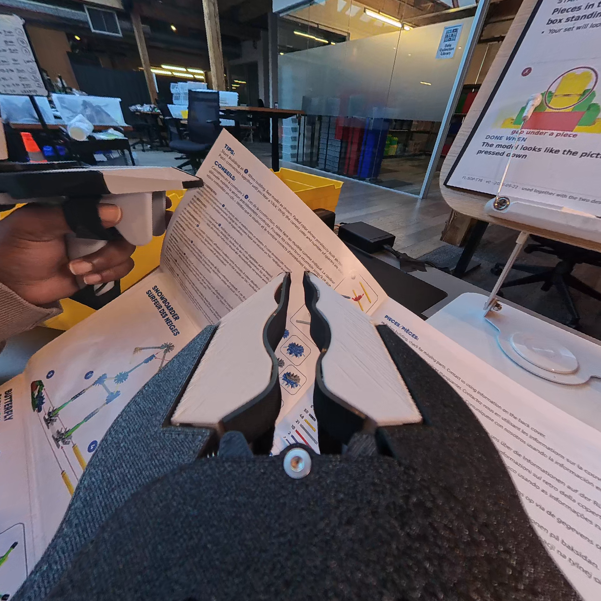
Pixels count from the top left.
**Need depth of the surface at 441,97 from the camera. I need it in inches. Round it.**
I'd say 124 inches.

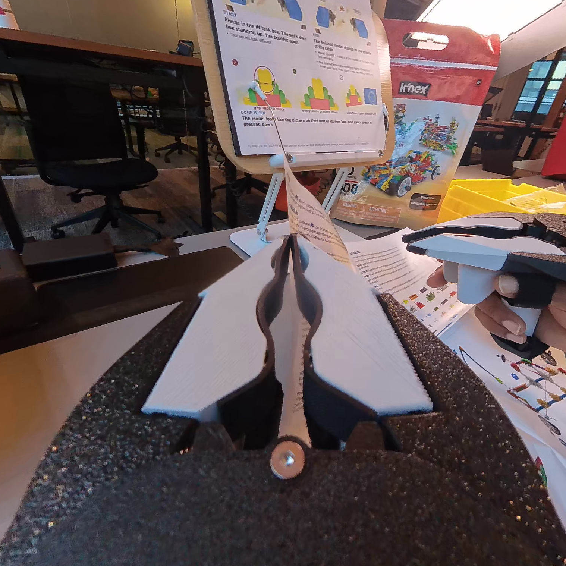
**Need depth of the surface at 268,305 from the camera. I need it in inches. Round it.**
I'd say 4 inches.

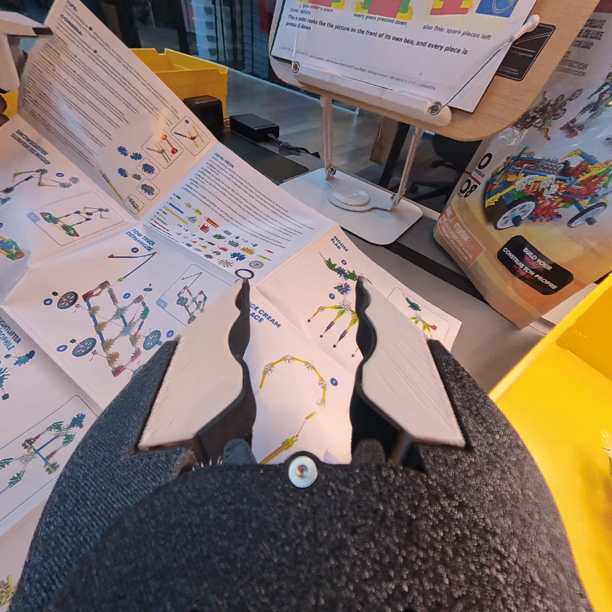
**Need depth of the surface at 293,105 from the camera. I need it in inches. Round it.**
I'd say 137 inches.

